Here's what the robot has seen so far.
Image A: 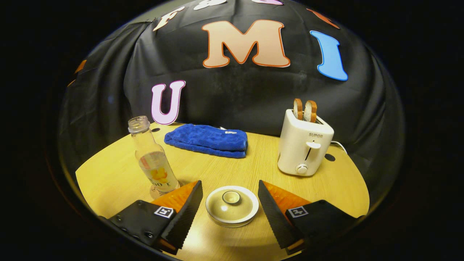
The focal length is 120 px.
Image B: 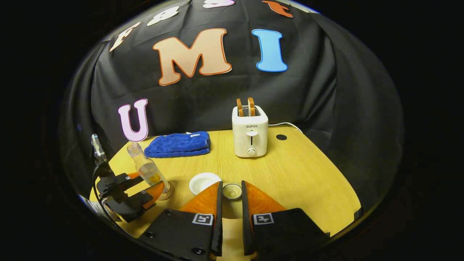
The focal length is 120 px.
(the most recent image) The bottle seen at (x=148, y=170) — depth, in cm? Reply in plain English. 23.4 cm or so.
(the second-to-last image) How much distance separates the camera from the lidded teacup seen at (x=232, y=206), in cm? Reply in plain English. 15.3 cm.
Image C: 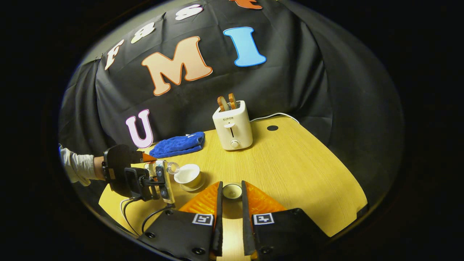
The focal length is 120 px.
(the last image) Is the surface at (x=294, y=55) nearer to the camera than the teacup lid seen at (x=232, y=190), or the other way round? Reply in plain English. The teacup lid seen at (x=232, y=190) is nearer the lens.
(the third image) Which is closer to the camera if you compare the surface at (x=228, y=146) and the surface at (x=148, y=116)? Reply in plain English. It looks like the surface at (x=228, y=146) is nearer.
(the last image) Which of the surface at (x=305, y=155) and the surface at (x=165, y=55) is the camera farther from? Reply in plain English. The surface at (x=165, y=55).
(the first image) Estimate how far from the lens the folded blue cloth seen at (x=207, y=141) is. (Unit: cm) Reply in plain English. I'd say 43.7 cm.
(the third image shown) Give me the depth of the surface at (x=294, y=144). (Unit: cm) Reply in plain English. Approximately 39.7 cm.
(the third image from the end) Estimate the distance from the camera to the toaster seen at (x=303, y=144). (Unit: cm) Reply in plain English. The camera is 24.1 cm from the toaster seen at (x=303, y=144).
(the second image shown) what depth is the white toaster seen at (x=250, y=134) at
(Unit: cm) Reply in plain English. Estimated at 37.3 cm.
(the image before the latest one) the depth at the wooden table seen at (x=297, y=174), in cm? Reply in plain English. Roughly 32.9 cm from the viewpoint.
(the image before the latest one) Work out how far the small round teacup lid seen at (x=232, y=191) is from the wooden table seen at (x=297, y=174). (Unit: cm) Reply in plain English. Roughly 30.8 cm.
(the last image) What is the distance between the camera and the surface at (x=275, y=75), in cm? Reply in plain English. I'd estimate 51.5 cm.
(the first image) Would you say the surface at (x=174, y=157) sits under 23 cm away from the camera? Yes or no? no
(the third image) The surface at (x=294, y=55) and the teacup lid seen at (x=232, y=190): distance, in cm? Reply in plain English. Approximately 72.5 cm.
